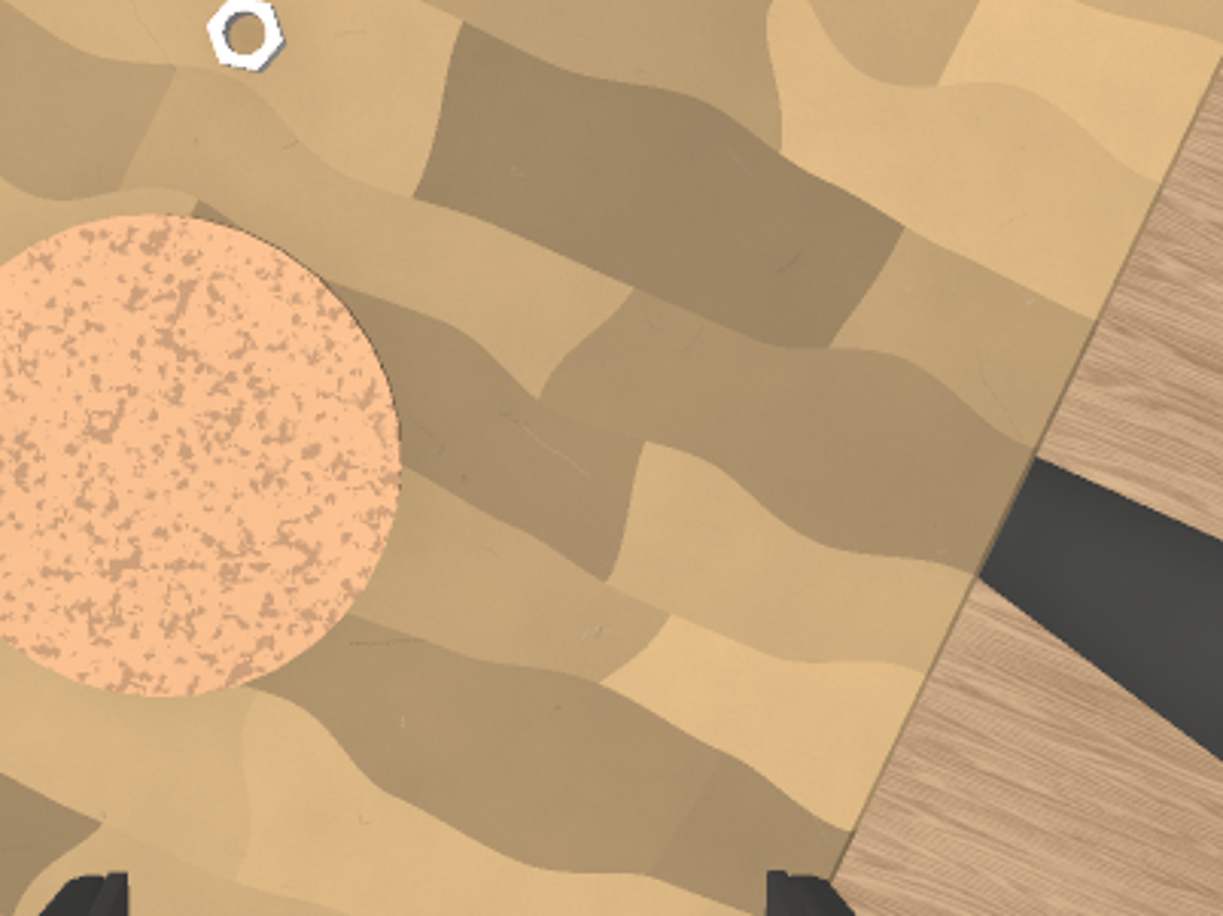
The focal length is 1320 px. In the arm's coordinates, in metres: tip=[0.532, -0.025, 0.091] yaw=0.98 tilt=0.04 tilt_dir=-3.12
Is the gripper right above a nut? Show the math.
Nut: at (229, 19)
Going straight down, the gripper lands at: (464, 495)
Gap right in the image ≈ -0.045 m
Gap up in the image ≈ 0.095 m
Image right, in the arm's axes = (cos(yaw), sin(yaw)) = (cos(0.98), sin(0.98)) = (0.557, 0.830)
Image up, in the arm's axes = (-sin(yaw), cos(yaw)) = (-0.830, 0.557)
Move = gap right · image right + gap up · image up = -0.045 · (0.557, 0.830) + 0.095 · (-0.830, 0.557) = (-0.104, 0.016) m
New position = tip + move = (0.532, -0.025) + (-0.104, 0.016) = (0.428, -0.009) m
Distance to move = √((-0.104)² + 0.016²) = 0.105 m
Lined up (within 0.02 m)? 0.105 ≥ 0.02, so no
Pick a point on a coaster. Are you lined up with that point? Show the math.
Coaster: at (156, 454)
Going straight down, the gripper lands at: (464, 495)
Gap right in the image ≈ -0.062 m
Gap up in the image ≈ 0.009 m
Image right, in the arm's axes = (cos(yaw), sin(yaw)) = (cos(0.98), sin(0.98)) = (0.557, 0.830)
Image up, in the arm's axes = (-sin(yaw), cos(yaw)) = (-0.830, 0.557)
Move = gap right · image right + gap up · image up = -0.062 · (0.557, 0.830) + 0.009 · (-0.830, 0.557) = (-0.042, -0.046) m
New position = tip + move = (0.532, -0.025) + (-0.042, -0.046) = (0.490, -0.071) m
Distance to move = √((-0.042)² + (-0.046)²) = 0.062 m
Lined up (within 0.02 m)? 0.062 ≥ 0.02, so no
